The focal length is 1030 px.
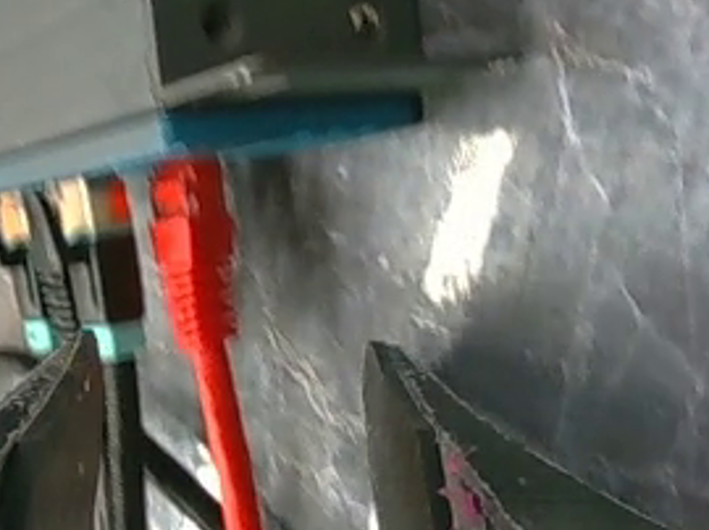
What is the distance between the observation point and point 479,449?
10.5 cm

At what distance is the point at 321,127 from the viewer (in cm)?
13.7

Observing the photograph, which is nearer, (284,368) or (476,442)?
(476,442)

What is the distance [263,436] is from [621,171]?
3.65 inches

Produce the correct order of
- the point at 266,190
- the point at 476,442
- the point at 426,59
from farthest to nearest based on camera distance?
the point at 266,190
the point at 426,59
the point at 476,442

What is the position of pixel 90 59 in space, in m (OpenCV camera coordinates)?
(-0.035, -0.027, 0.132)

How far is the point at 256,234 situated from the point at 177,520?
7.4 centimetres

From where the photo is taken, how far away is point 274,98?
13.1 cm

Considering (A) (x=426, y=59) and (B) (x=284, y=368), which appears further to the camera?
(B) (x=284, y=368)

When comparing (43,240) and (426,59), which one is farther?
(43,240)

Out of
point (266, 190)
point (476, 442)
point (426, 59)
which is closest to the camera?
point (476, 442)

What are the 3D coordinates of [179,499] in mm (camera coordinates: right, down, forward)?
(-35, 47, 204)

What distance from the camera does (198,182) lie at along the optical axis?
16.2 cm

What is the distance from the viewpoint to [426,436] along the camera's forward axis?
10.9cm

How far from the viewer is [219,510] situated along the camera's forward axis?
0.20 m

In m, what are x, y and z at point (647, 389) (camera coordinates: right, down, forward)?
(0.035, 0.015, 0.127)

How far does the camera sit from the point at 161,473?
0.681 ft

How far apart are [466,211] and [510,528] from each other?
0.220ft

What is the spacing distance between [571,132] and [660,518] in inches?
1.89

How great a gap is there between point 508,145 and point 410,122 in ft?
0.05

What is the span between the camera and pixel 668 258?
0.12 meters

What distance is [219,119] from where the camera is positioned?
0.413 feet
